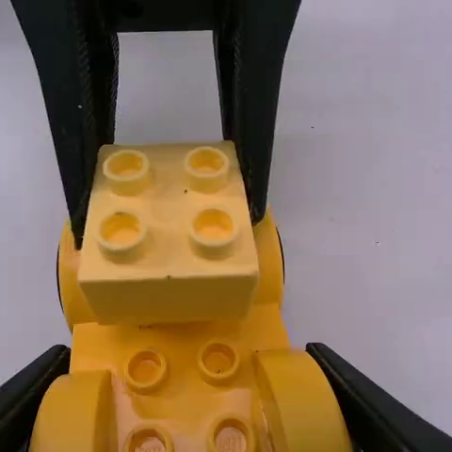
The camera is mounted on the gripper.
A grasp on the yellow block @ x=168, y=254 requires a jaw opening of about 1.3 inches.
